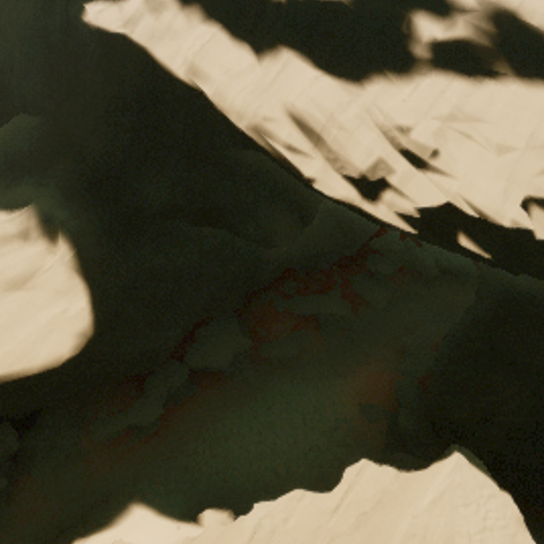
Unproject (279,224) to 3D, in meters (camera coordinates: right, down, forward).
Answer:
(0.18, -2.10, 26.42)

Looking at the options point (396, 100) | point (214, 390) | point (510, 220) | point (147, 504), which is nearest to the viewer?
point (510, 220)

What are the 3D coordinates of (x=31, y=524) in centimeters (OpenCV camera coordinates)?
(-782, 789, 2165)

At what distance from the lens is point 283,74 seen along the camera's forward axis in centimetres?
2143

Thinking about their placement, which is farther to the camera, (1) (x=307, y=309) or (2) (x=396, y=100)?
(1) (x=307, y=309)

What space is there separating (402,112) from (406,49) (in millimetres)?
3095

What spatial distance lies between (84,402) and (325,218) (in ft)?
60.6

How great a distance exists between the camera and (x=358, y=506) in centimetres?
1903

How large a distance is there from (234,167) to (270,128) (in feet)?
19.4

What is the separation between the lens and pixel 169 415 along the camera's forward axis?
1091 inches

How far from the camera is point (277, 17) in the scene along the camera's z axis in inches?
881

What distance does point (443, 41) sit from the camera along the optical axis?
22.4 meters

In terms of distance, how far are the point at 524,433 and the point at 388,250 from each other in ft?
64.2

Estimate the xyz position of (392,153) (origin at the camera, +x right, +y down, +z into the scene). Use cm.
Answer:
(366, -382, 2034)

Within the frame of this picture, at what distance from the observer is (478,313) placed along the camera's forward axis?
32.7 meters

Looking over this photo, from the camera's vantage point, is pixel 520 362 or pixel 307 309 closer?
pixel 520 362

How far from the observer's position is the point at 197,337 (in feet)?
102

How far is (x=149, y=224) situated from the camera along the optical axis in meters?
27.9

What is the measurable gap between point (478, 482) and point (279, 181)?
13.6 metres

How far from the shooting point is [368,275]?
4512 centimetres

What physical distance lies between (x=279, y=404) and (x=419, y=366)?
8464 mm

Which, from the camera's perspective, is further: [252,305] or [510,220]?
[252,305]

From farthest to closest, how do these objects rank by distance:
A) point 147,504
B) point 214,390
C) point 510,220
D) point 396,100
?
point 214,390
point 147,504
point 396,100
point 510,220
